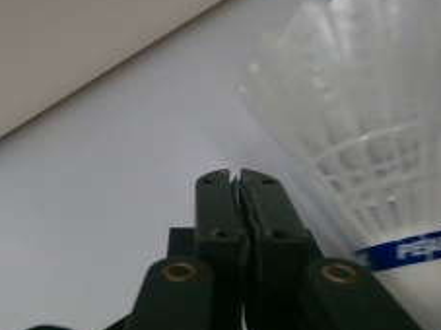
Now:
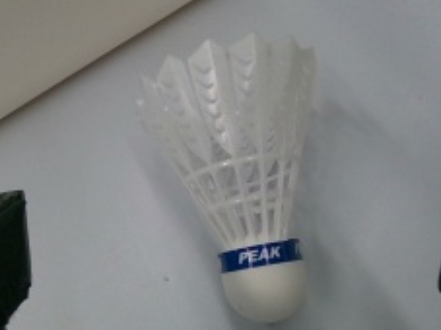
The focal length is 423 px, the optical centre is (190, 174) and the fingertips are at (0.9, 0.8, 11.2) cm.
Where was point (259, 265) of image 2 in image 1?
[422, 260]
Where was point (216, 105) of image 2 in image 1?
[367, 60]
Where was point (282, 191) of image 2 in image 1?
out of view
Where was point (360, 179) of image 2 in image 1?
out of view
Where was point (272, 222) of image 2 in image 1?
[433, 206]
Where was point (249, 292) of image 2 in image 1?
[417, 292]
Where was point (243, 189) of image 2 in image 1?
[400, 164]
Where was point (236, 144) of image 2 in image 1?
[392, 107]
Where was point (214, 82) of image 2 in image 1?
[366, 30]
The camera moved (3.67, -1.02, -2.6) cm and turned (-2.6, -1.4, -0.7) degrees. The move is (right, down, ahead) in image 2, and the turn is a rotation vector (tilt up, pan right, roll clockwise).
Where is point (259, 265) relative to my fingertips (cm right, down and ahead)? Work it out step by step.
Same point in image 1: (422, 260)
Lens distortion: small
Without the rotation = (422, 260) rotated by (2.6, 1.4, 0.7) degrees = (433, 244)
Parallax in x = 433 - 259 = 174 px
Pixels from centre = 433 - 190 = 243 px
Depth = (focal length · move right - pixels from centre · move ahead) / parallax = (423 · 3.67 - 243 · (-2.6)) / 174 = (1552.41 - (-631.8)) / 174 = 2184.21 / 174 = 12.6 cm
Right of the camera = (x - centre x) · depth / focal length = (259 - 190) · 12.6 / 423 = 2.1 cm
Down from the camera = (y - centre y) · depth / focal length = (265 - 174) · 12.6 / 423 = 2.7 cm
Offset = (right, down, depth) - fingertips = (2.1, 2.7, 12.6) - (0.9, 0.8, 11.2) = (1.2, 1.9, 1.4) cm
Is that point where the fingertips would close? no
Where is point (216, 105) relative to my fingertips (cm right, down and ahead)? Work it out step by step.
Same point in image 1: (367, 60)
Lens distortion: small
Without the rotation = (367, 60) rotated by (2.6, 1.4, 0.7) degrees = (383, 40)
Parallax in x = 383 - 216 = 167 px
Pixels from centre = 383 - 190 = 193 px
Depth = (focal length · move right - pixels from centre · move ahead) / parallax = (423 · 3.67 - 193 · (-2.6)) / 167 = (1552.41 - (-501.8)) / 167 = 2054.21 / 167 = 12.3 cm
Right of the camera = (x - centre x) · depth / focal length = (216 - 190) · 12.3 / 423 = 0.8 cm
Down from the camera = (y - centre y) · depth / focal length = (105 - 174) · 12.3 / 423 = -2.0 cm
Offset = (right, down, depth) - fingertips = (0.8, -2.0, 12.3) - (0.9, 0.8, 11.2) = (-0.1, -2.8, 1.1) cm
Is that point where the fingertips would close? no
